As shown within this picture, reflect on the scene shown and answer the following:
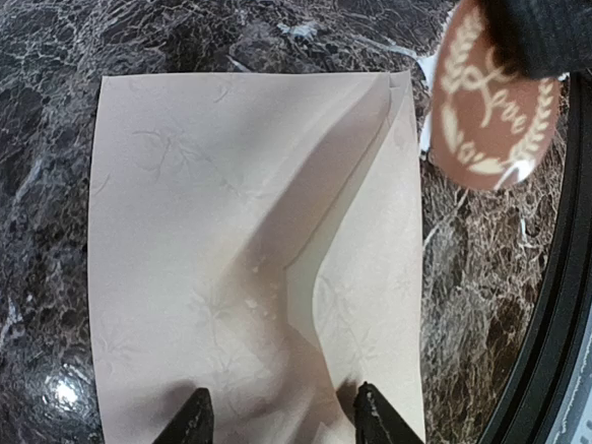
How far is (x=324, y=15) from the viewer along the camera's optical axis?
0.14 metres

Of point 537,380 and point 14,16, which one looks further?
point 537,380

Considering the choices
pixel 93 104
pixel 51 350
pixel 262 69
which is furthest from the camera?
pixel 262 69

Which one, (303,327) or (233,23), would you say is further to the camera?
(233,23)

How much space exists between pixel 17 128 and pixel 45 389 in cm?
9.1

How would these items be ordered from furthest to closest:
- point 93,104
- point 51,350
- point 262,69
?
point 262,69
point 93,104
point 51,350

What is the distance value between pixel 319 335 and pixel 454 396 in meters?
0.07

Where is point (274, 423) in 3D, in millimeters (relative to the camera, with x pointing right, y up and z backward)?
(-6, -64, -99)

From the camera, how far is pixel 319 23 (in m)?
0.14

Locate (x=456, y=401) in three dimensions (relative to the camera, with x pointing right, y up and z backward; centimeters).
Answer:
(6.6, -7.3, -12.0)

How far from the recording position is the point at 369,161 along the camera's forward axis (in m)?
0.13

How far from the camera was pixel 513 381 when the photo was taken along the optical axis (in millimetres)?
130

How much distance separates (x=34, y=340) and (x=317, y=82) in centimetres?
13.8

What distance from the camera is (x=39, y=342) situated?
0.274 ft

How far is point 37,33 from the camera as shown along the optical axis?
0.336ft

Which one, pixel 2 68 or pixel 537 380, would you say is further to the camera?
pixel 537 380

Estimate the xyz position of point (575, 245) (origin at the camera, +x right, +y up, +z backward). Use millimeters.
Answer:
(169, -15, -164)

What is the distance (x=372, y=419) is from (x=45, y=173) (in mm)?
124

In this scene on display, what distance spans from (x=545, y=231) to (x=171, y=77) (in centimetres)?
19.6

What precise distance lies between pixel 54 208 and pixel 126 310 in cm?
4.1

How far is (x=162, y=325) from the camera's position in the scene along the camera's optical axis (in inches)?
3.80

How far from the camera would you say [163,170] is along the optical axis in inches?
4.21

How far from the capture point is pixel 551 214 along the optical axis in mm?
162
